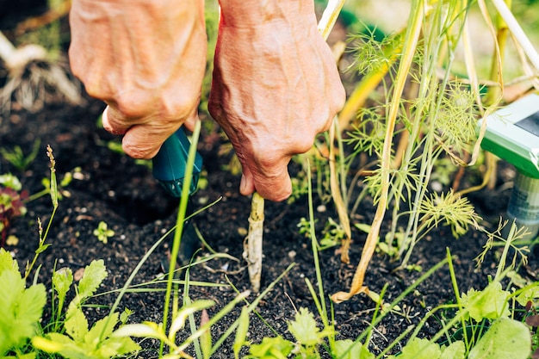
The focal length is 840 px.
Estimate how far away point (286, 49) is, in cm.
51.9
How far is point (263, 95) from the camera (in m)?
0.527
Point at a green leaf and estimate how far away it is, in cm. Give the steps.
Position in the image: (140, 331)
Opposite edges: (114, 331), (165, 334)
Size in the image = √((165 − 114)² + (334 − 331)²) = 51 px
Actual size ≈ 3.0 cm
Depth = focal length × actual size ÷ size in the image = 840 × 3.0 ÷ 51 = 49.4 cm
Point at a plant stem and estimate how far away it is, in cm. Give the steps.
Position in the image: (180, 224)
Opposite edges: (159, 353), (197, 120)
Size in the image = √((197 − 159)² + (353 − 120)²) = 236 px
Actual size ≈ 13.8 cm
Depth = focal length × actual size ÷ size in the image = 840 × 13.8 ÷ 236 = 49.1 cm
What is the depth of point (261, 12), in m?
0.508
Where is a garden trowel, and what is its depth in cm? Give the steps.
Position in the image: (175, 186)
Opposite edges: (173, 134), (187, 263)
Size in the image = √((187 − 173)² + (263 − 134)²) = 130 px
Actual size ≈ 9.2 cm
Depth = focal length × actual size ÷ size in the image = 840 × 9.2 ÷ 130 = 59.4 cm
